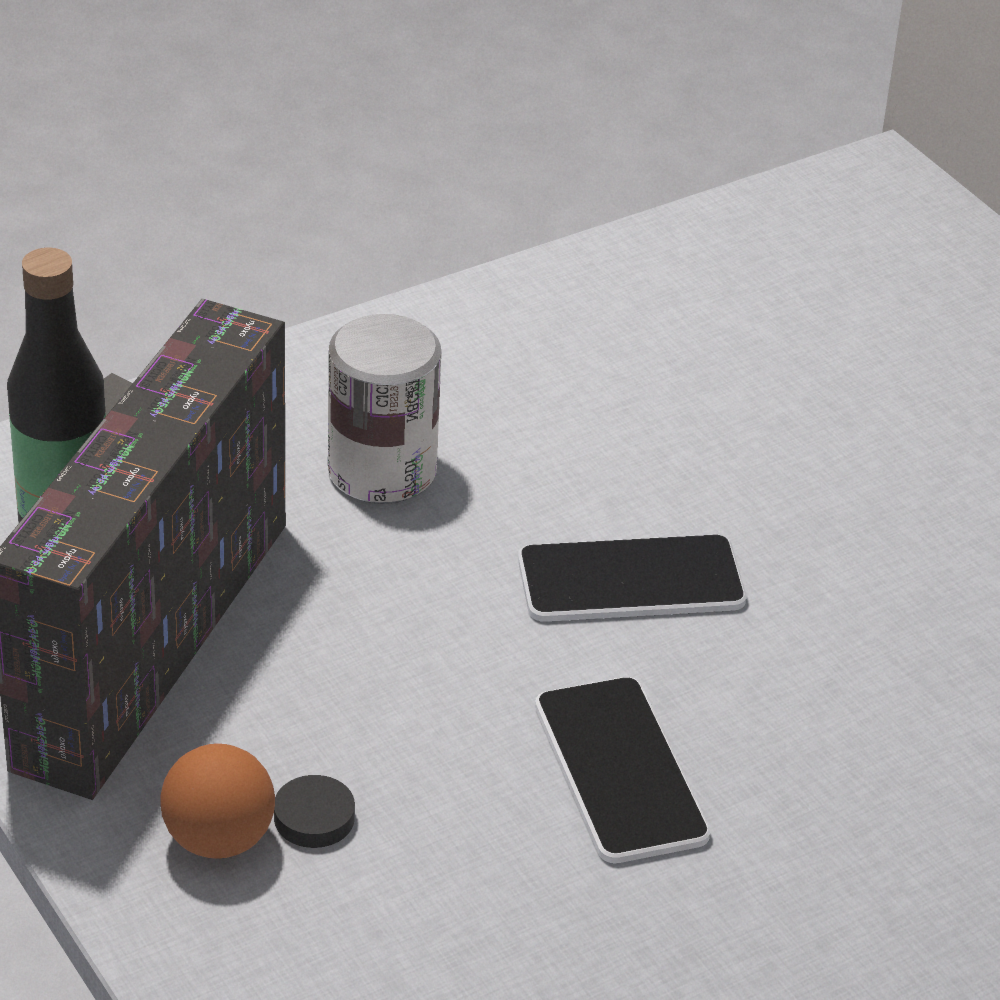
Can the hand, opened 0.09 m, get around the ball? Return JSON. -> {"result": true}
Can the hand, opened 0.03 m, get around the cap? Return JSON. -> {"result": false}
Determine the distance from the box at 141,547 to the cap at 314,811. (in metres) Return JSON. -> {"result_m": 0.19}
